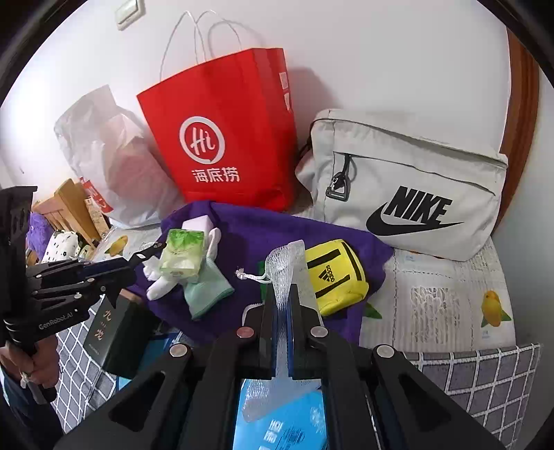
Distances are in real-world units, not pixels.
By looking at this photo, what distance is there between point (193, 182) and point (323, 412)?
0.39m

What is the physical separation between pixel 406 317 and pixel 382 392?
216mm

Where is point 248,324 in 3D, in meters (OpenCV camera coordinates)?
(-0.015, 0.039, 0.087)

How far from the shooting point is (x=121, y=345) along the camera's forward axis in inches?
7.36

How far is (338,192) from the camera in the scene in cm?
27.5

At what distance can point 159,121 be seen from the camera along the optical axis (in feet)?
0.89

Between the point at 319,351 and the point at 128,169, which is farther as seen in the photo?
the point at 128,169

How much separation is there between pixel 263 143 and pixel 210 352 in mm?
264

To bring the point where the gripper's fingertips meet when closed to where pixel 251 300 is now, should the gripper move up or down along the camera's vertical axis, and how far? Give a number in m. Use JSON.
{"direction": "down", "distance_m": 0.048}

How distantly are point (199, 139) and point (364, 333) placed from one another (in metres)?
0.35

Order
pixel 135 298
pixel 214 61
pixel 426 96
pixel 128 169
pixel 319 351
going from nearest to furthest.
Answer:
pixel 319 351, pixel 214 61, pixel 135 298, pixel 426 96, pixel 128 169

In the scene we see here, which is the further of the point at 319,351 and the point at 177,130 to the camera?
the point at 177,130

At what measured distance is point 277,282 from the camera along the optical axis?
0.398ft

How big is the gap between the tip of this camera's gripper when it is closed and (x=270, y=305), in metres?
0.03

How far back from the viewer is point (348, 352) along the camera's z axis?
65mm

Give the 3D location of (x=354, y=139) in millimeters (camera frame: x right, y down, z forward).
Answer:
(95, -125, 245)

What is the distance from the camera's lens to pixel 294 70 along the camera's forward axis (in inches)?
11.19

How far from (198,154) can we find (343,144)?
22.2cm

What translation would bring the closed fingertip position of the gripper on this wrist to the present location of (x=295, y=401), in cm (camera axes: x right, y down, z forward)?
(1.1, 9.8, 0.6)

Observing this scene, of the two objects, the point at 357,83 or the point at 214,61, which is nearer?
the point at 214,61

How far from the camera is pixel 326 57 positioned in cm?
25.6

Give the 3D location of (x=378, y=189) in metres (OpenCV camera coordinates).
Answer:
(0.123, -0.058, 0.246)

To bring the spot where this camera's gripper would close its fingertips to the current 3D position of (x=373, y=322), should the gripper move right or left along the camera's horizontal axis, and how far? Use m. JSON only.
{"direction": "right", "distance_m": 0.110}

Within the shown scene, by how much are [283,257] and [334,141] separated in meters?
0.20

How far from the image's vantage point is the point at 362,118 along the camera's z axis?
23.1 cm

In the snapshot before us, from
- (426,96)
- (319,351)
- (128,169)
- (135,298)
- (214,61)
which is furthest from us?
(128,169)

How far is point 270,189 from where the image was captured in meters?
0.33
